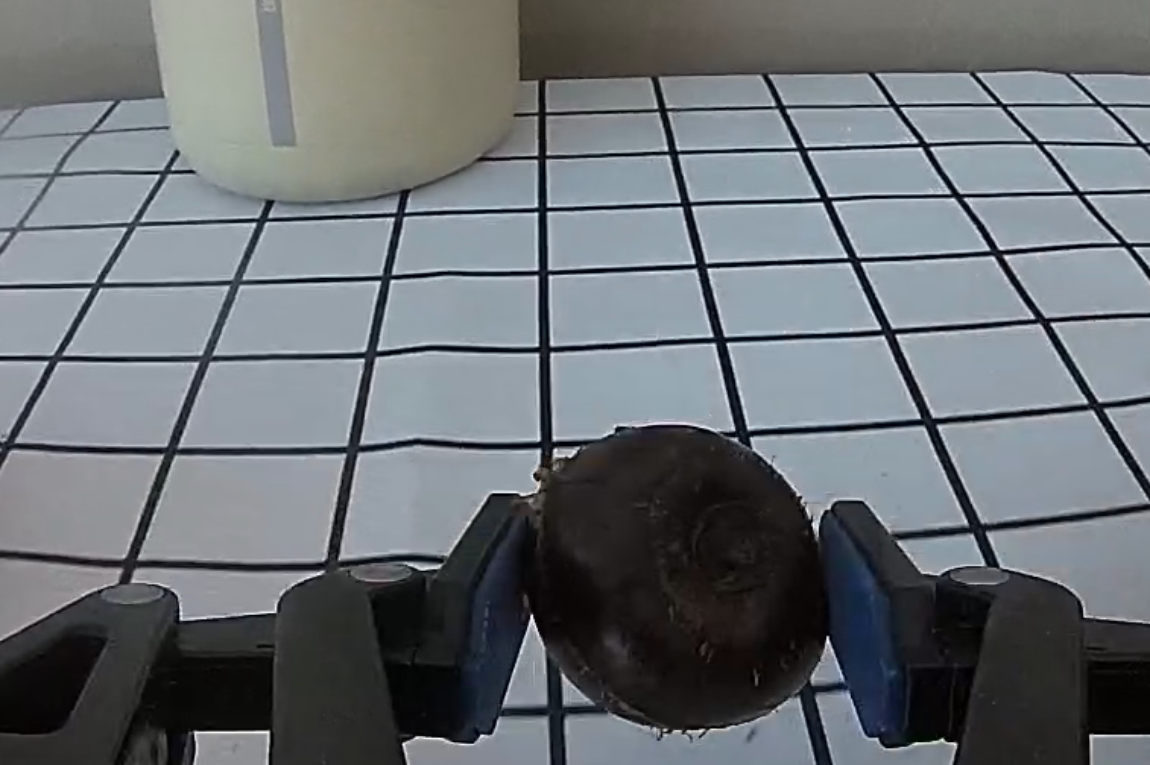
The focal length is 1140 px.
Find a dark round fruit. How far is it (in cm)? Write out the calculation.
Pixel: (676, 579)
Endpoints: (677, 425), (677, 729)
Size in the image = 729 - 425 = 304 px
True size: about 3.8 cm
Distance = focal length * true size / size in the image = 1140 * 3.8 / 304 = 14.2 cm
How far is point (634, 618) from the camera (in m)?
0.129
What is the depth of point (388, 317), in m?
0.312
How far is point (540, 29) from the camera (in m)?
0.488
